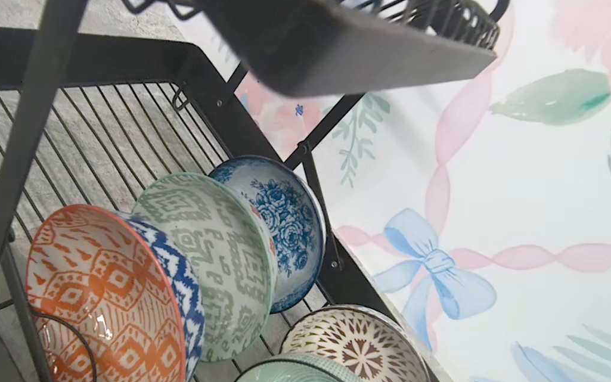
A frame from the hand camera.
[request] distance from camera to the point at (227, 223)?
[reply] 290 millimetres
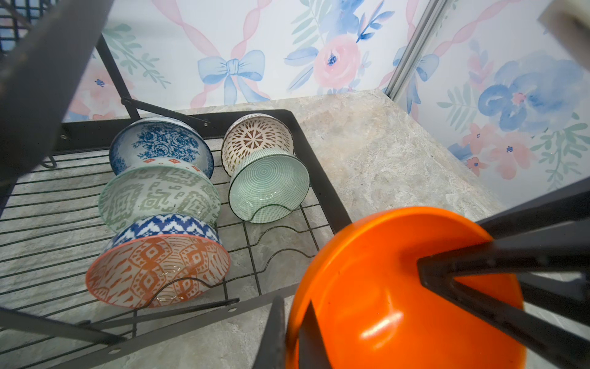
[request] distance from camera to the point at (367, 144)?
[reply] 481 millimetres
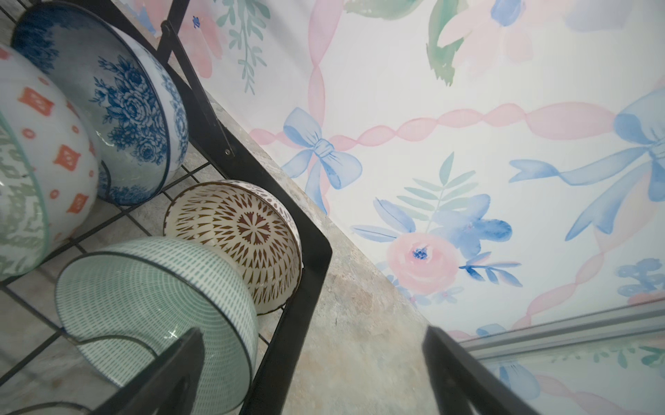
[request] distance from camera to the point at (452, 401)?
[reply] 82 millimetres
